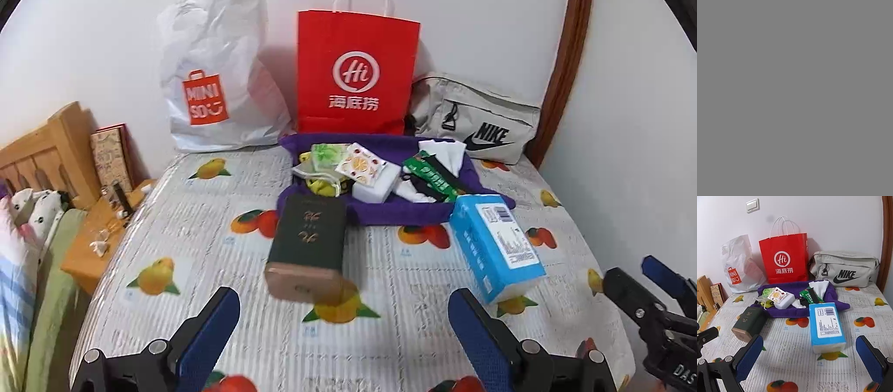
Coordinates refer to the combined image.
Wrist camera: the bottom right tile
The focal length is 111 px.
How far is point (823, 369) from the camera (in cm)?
25.5
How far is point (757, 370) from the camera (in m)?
0.25
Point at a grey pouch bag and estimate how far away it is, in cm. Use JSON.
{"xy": [845, 268], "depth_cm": 50.5}
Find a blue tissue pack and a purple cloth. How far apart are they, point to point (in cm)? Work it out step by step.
Blue tissue pack: at (826, 325), depth ≈ 30.1 cm
Purple cloth: at (789, 312), depth ≈ 39.6 cm
Offset across the image ≈ 12.3 cm
Depth offset = 39.6 - 30.1 = 9.5 cm
Straight-line distance = sqrt(offset across the image^2 + depth offset^2) = sqrt(12.3^2 + 9.5^2) = 15.5 cm
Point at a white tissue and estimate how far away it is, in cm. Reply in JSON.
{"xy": [819, 287], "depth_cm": 48.0}
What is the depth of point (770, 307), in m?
0.46
